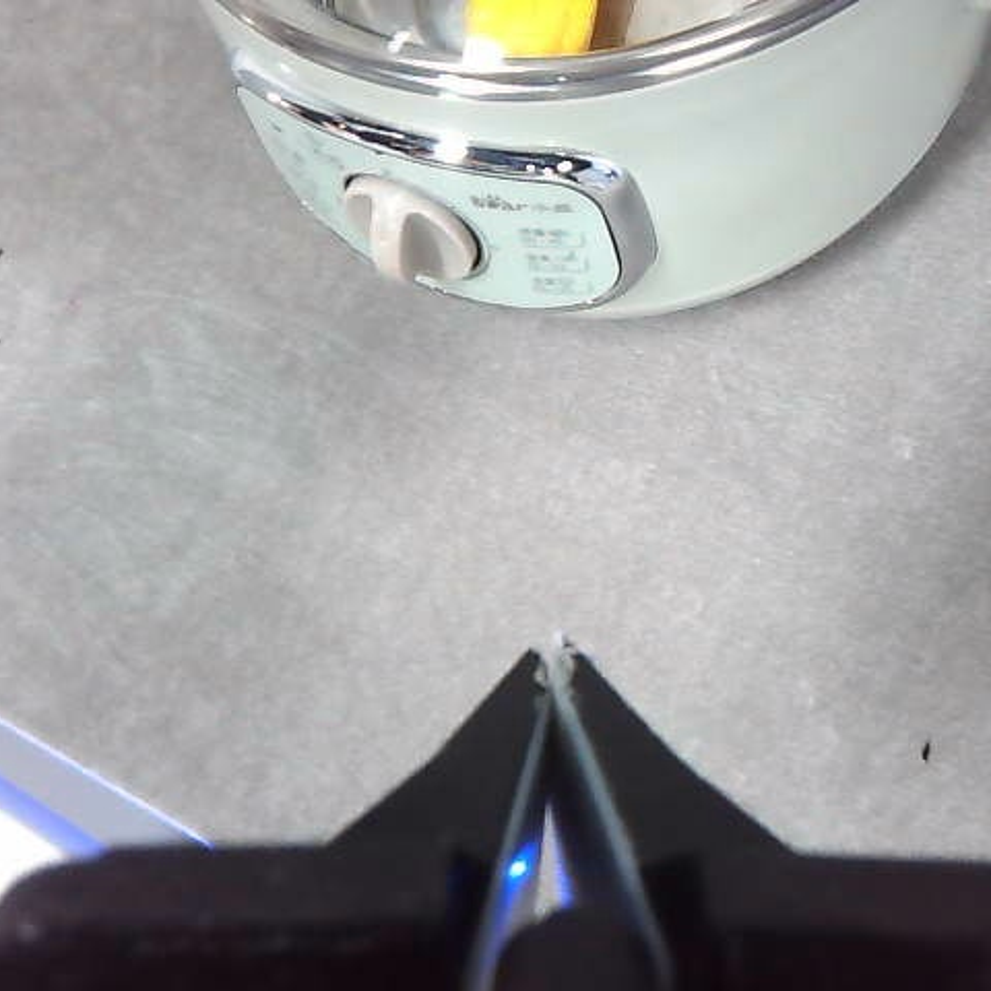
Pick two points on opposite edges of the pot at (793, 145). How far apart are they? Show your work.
True size ~ 19.6 cm
Edge pixels: (271, 160), (919, 160)
Size in the image = 919 - 271 = 648 px
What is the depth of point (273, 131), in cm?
25.3
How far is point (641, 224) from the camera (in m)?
0.24
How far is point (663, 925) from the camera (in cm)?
6.7
